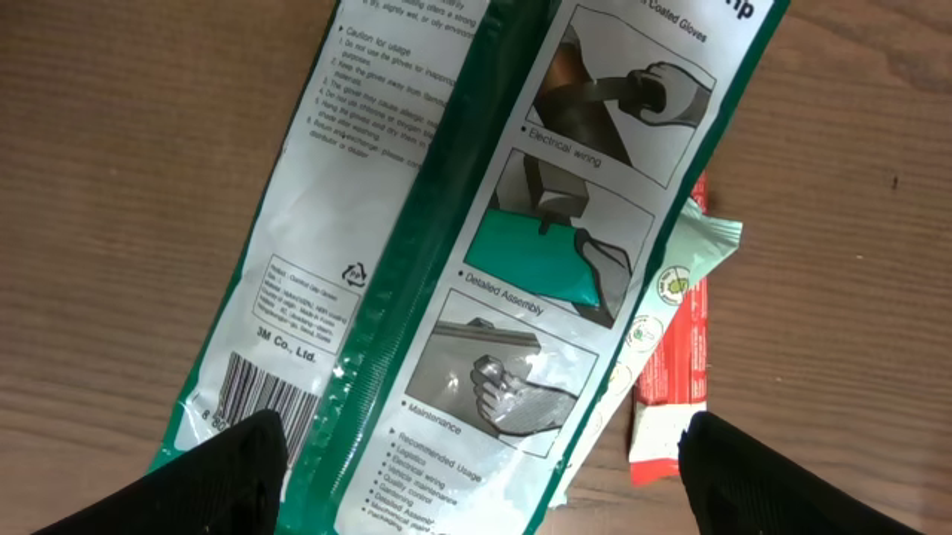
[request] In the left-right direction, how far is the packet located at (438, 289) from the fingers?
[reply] 1.2 centimetres to the left
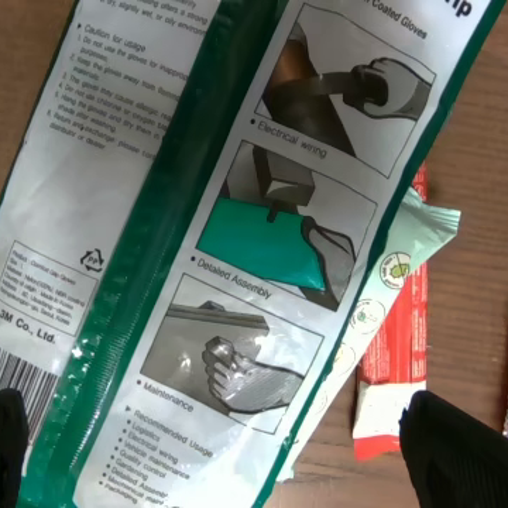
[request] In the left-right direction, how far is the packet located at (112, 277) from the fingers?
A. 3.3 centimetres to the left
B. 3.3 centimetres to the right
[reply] A
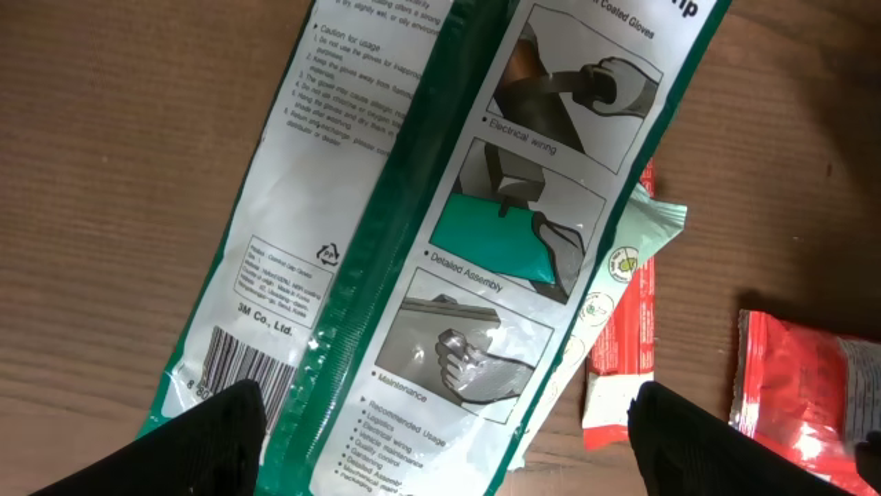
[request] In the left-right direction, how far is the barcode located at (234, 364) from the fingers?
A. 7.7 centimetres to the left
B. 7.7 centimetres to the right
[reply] A
